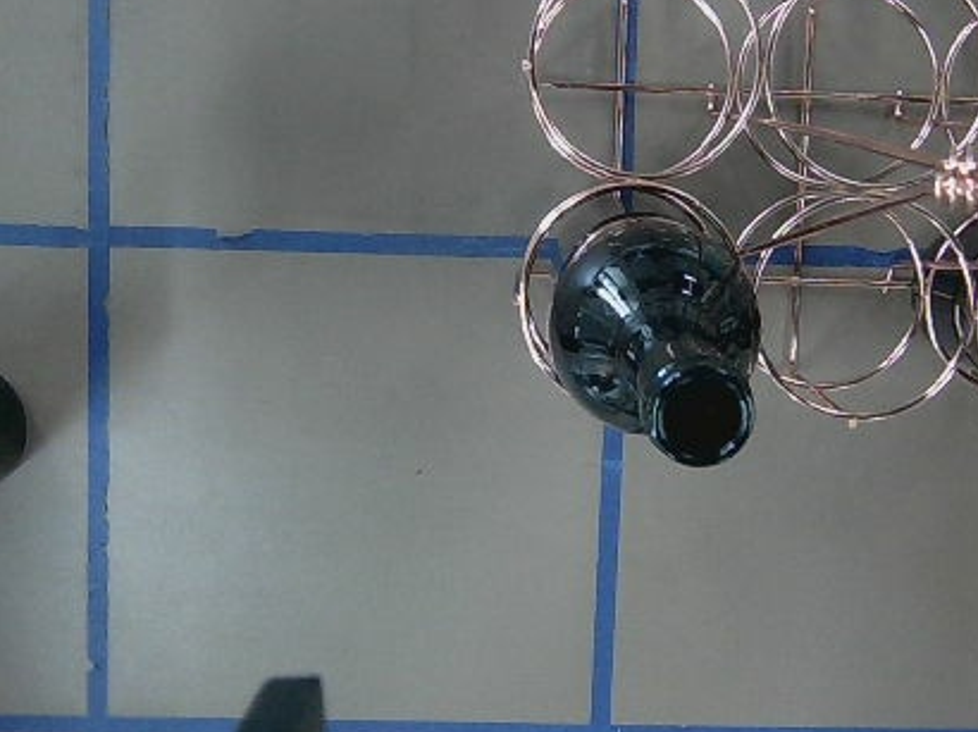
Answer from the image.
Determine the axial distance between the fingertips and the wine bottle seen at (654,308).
19.3 cm
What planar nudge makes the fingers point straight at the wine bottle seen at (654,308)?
right 1.3 cm; up 3.0 cm
